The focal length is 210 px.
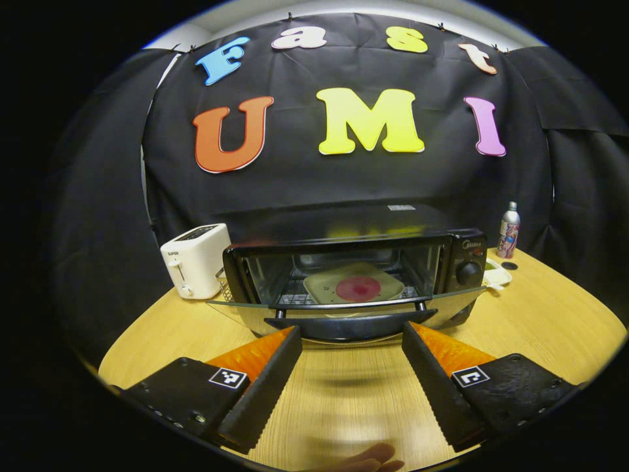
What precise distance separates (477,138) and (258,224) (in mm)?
808

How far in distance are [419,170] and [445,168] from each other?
0.093 metres

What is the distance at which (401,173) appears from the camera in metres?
0.550

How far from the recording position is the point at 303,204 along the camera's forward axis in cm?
61.1

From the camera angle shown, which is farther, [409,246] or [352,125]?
[352,125]

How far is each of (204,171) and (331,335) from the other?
71.1 cm

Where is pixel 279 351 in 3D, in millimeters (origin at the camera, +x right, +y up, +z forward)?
(-24, -77, 107)

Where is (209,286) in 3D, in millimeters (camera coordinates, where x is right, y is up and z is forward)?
(-246, -126, 429)

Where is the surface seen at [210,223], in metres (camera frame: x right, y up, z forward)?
(-0.366, 0.048, 0.667)

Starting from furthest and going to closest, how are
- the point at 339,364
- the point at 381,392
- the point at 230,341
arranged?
1. the point at 230,341
2. the point at 339,364
3. the point at 381,392

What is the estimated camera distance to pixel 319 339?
0.144 meters

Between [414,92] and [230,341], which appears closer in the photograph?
[230,341]

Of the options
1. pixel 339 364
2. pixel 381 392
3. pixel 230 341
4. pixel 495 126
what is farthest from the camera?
pixel 495 126

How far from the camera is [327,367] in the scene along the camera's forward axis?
0.769ft

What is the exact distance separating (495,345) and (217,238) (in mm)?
623

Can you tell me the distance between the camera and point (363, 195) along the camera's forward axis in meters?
0.582

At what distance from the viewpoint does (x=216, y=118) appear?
56.7cm

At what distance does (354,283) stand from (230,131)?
648mm

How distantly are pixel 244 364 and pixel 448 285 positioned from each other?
23.0cm

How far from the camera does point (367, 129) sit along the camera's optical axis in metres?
0.531

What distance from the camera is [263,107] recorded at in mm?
546

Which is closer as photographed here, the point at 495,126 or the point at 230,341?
the point at 230,341

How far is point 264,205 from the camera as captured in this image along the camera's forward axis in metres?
0.626
